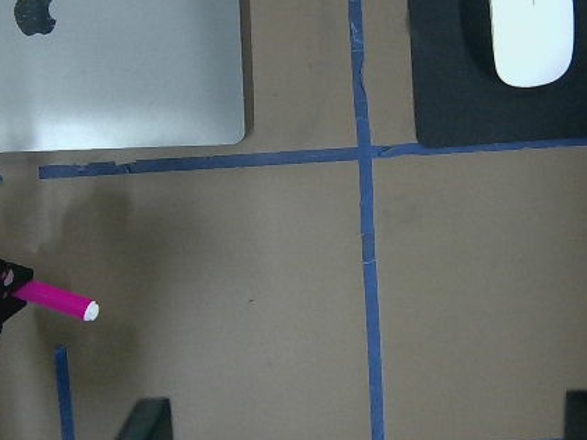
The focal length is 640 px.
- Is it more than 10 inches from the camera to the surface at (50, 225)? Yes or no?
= Yes.
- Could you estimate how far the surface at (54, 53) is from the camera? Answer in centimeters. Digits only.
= 48.5
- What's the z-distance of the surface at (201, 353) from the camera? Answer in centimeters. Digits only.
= 52.1
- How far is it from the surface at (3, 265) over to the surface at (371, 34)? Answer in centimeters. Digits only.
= 30.7
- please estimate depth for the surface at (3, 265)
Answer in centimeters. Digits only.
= 44.2
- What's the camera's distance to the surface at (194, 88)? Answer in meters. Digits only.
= 0.483
